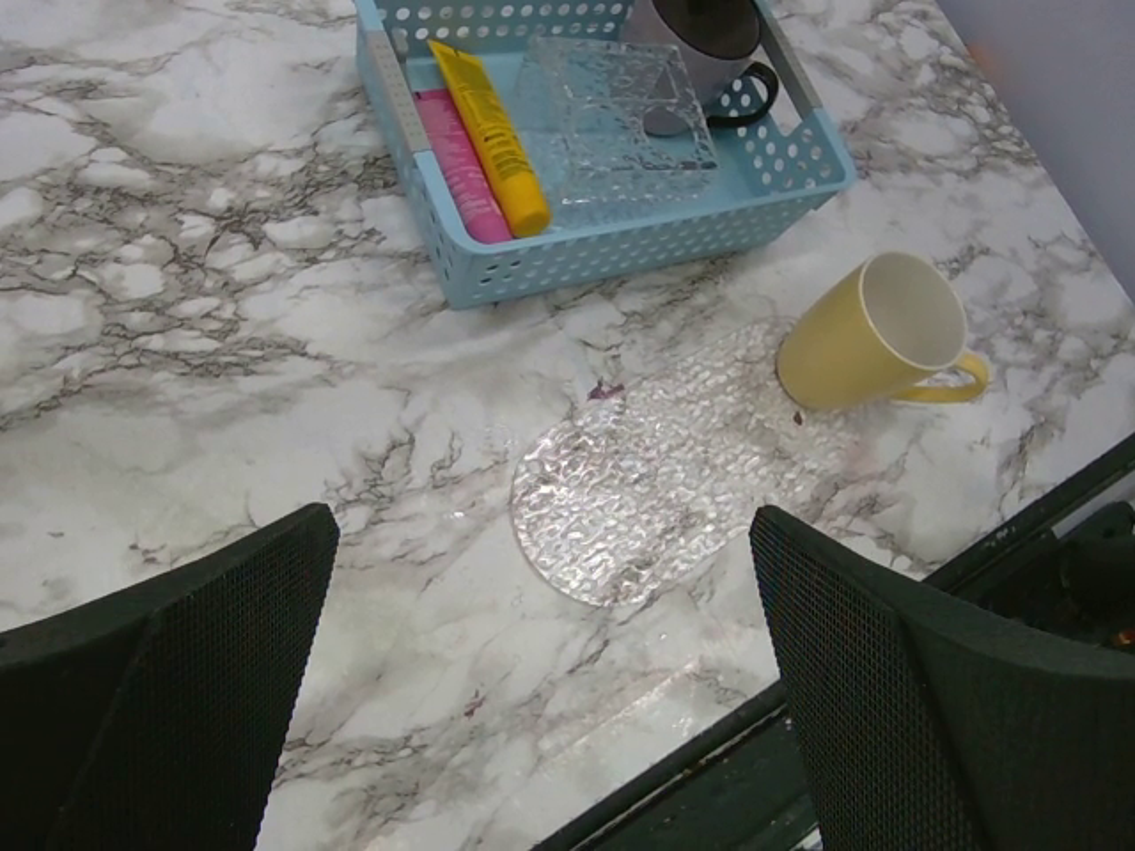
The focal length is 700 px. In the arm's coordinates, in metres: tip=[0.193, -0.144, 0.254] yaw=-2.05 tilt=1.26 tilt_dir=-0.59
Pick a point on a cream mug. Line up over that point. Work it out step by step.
Cream mug: pixel (896, 300)
Spot straight below the gripper: (410, 630)
Error right in the picture ≈ 0.288 m
Error up in the picture ≈ 0.209 m
Picture right, in the arm's axes = (cos(yaw), sin(yaw)) = (cos(-2.05), sin(-2.05)) = (-0.461, -0.887)
Picture up, in the arm's axes = (-sin(yaw), cos(yaw)) = (0.887, -0.461)
Move = error right × picture right + error up × picture up = 0.288 × (-0.461, -0.887) + 0.209 × (0.887, -0.461) = (0.053, -0.352) m
Target = tip + move = (0.193, -0.144) + (0.053, -0.352) = (0.246, -0.496) m
Distance to move = √(0.053² + (-0.352)²) = 0.356 m
Lined up already (within 0.02 m)? 0.356 ≥ 0.02, so no
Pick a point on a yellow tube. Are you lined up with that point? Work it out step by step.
Yellow tube: pixel (515, 185)
Spot straight below the gripper: (410, 630)
Error right in the picture ≈ 0.039 m
Error up in the picture ≈ 0.268 m
Picture right, in the arm's axes = (cos(yaw), sin(yaw)) = (cos(-2.05), sin(-2.05)) = (-0.461, -0.887)
Picture up, in the arm's axes = (-sin(yaw), cos(yaw)) = (0.887, -0.461)
Move = error right × picture right + error up × picture up = 0.039 × (-0.461, -0.887) + 0.268 × (0.887, -0.461) = (0.220, -0.158) m
Target = tip + move = (0.193, -0.144) + (0.220, -0.158) = (0.413, -0.302) m
Distance to move = √(0.220² + (-0.158)²) = 0.271 m
Lined up (within 0.02 m)? 0.271 ≥ 0.02, so no
